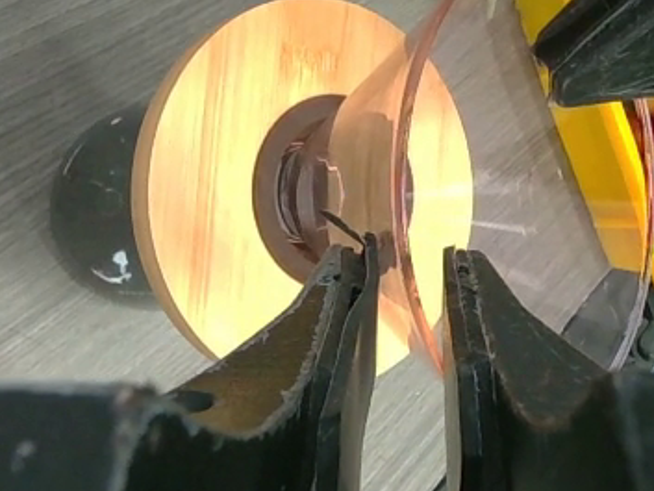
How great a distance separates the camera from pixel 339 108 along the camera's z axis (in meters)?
0.215

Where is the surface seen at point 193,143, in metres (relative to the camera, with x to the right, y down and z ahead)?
(-0.034, -0.027, 0.194)

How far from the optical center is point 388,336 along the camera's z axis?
23.1 cm

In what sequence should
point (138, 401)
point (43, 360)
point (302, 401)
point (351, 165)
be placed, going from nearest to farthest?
point (138, 401)
point (302, 401)
point (351, 165)
point (43, 360)

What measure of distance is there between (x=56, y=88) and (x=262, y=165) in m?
0.147

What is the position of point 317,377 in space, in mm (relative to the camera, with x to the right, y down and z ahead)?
(-1, 14, 83)

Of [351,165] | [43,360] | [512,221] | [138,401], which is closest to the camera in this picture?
[138,401]

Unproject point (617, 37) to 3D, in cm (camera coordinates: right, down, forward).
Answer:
(7.3, -5.2, 17.2)

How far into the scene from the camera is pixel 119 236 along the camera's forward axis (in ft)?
1.082

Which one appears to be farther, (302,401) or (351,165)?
(351,165)

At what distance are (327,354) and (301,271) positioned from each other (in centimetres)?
12.5

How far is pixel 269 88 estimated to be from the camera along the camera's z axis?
0.677 ft

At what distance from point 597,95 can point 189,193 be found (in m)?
0.111

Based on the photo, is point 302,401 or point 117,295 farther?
point 117,295

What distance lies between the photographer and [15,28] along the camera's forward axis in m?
0.301

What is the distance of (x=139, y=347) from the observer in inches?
13.33

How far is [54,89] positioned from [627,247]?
0.771 ft

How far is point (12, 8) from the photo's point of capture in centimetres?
30.0

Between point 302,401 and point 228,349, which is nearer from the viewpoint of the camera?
point 302,401

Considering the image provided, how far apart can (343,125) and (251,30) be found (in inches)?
1.46

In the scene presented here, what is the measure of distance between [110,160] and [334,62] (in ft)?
0.474

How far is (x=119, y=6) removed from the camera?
32.4 centimetres

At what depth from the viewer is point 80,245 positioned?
1.054 feet
